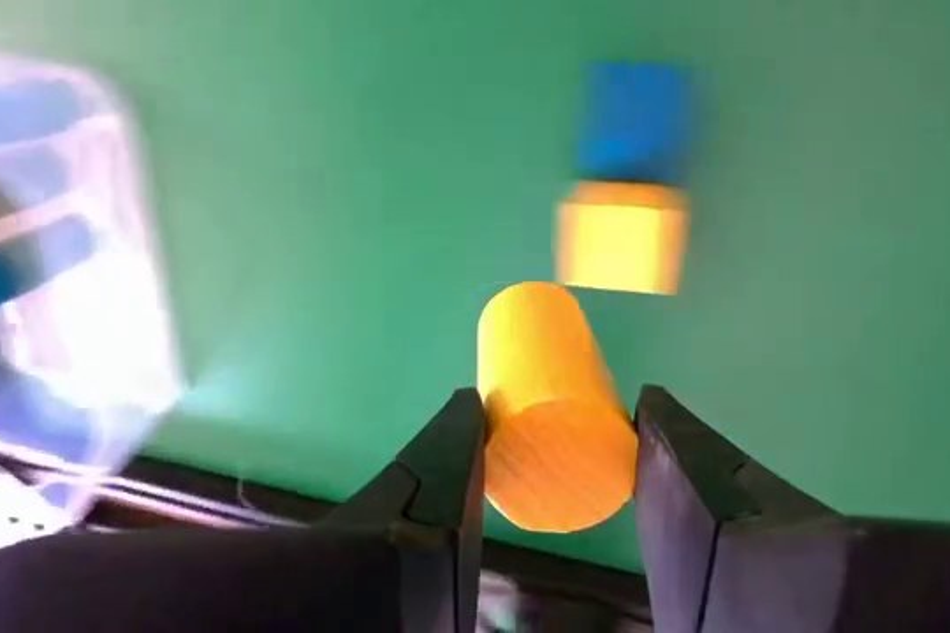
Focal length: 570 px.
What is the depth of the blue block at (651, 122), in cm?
19.2
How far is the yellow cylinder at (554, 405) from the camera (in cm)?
9.6
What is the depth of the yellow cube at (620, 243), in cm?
19.5
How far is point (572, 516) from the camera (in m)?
0.097
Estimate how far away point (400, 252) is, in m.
0.244
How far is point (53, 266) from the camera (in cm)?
29.2
